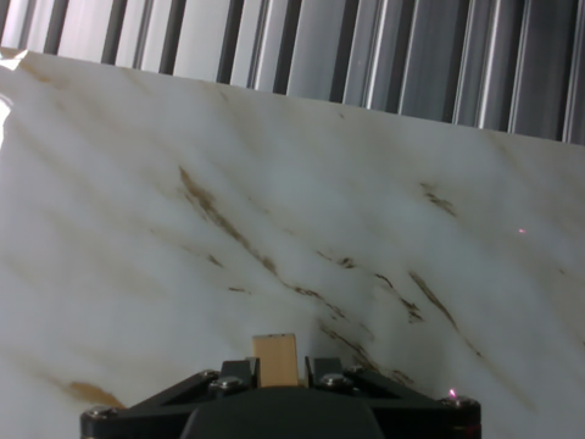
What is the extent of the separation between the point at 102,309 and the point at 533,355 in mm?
287

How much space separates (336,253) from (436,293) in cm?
7.2

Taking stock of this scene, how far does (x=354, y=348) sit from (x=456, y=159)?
5.76 inches

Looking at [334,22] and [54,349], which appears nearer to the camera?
[54,349]

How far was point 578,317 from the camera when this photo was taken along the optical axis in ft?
1.224

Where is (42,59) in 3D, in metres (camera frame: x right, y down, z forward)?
(-0.170, -0.109, 0.374)

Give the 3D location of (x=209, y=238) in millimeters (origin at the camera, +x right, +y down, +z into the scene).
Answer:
(-56, 13, 369)

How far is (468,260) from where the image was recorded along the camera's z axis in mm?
374

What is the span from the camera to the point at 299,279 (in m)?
0.369

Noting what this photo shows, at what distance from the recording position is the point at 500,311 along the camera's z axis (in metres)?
0.372

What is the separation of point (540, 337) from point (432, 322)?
73 millimetres

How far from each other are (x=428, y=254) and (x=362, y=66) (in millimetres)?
138

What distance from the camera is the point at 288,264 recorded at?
37.0 centimetres

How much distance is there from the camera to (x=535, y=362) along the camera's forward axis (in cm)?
37.0

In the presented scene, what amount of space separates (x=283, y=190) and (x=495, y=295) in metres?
0.159

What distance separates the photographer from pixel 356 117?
0.378m

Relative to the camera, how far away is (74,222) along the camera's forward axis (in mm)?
367

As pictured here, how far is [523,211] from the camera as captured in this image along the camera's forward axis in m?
0.377

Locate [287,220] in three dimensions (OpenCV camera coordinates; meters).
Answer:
(-0.004, 0.000, 0.372)

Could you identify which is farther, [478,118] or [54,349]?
[478,118]
